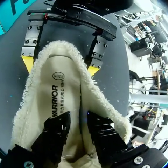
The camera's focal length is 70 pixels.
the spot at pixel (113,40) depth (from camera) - 9.5cm
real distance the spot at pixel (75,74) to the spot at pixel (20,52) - 11.6cm
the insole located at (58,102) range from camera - 10.1cm
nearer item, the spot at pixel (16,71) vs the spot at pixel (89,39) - the spot at pixel (16,71)
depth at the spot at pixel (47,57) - 8.6cm
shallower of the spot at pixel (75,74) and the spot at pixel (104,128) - the spot at pixel (104,128)
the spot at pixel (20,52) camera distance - 9.2cm
